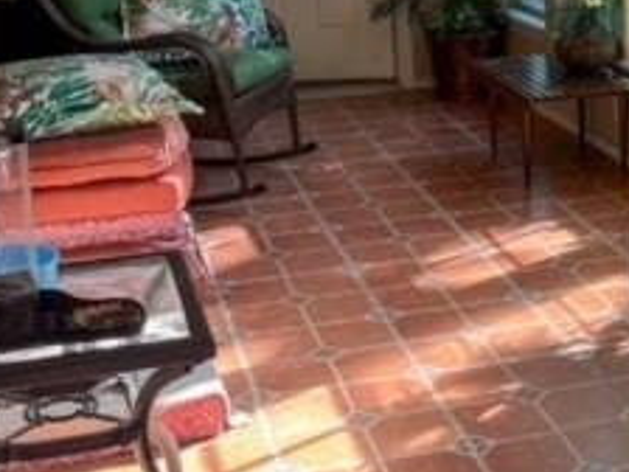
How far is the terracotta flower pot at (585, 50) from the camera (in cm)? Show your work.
Endpoints: (554, 51), (616, 51)
Real size ≈ 22.2 cm
Size in pixels = 616 - 554 = 62 px
Focal length ≈ 1340 px
Depth = focal length * real size / size in pixels = 1340 * 22.2 / 62 = 479.8 cm
